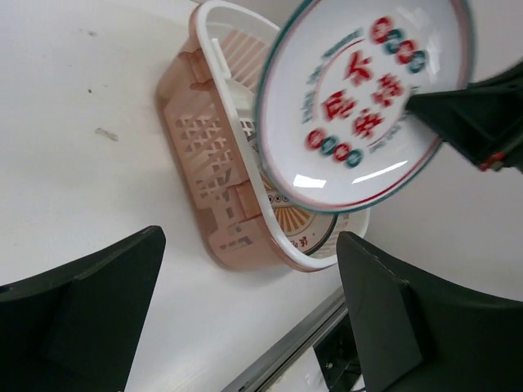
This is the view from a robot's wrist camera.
sideways offset of the plate at pixel (x=341, y=146) from fingertips (inches) ... right by 3
the plate at pixel (x=341, y=146) camera depth (inches) ... 11
